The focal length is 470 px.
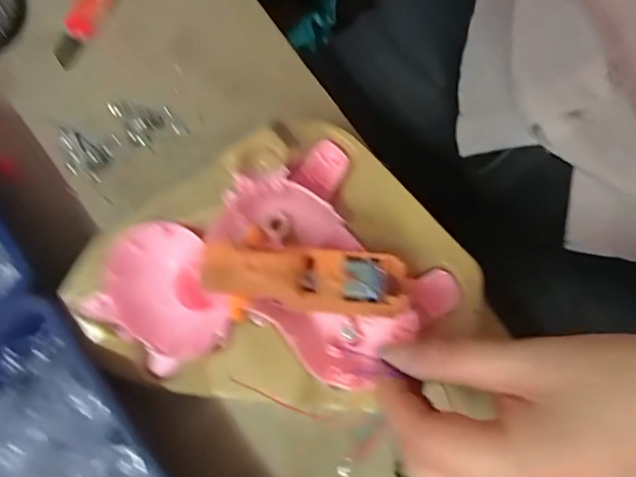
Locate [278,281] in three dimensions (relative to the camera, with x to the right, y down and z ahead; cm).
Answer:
(-1.6, 1.8, 18.9)

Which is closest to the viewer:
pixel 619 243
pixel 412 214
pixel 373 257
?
pixel 373 257

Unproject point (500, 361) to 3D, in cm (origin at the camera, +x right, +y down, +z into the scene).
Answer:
(6.9, 4.7, 17.8)

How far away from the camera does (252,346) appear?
23.3 cm

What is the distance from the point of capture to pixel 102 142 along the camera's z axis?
310mm

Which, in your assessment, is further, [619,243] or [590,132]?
[619,243]

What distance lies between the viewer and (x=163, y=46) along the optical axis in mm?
324

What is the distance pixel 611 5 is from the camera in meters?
0.186

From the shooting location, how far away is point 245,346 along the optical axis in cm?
23.3

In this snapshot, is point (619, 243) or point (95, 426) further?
point (619, 243)

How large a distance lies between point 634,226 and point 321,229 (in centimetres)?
18.7

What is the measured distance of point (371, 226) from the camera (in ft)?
0.845

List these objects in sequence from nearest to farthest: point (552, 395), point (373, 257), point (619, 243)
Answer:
1. point (552, 395)
2. point (373, 257)
3. point (619, 243)

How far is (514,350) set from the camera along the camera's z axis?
17.8cm

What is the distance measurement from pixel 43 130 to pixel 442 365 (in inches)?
11.45

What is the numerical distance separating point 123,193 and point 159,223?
0.074 metres

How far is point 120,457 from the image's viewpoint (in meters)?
0.230

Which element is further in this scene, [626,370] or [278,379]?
[278,379]

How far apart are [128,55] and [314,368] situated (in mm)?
245

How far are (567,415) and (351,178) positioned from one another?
6.07 inches

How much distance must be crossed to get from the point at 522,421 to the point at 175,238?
18.2cm

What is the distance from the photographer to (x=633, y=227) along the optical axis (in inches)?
10.96

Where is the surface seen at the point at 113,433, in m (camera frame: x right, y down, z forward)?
(-0.102, 0.098, 0.235)
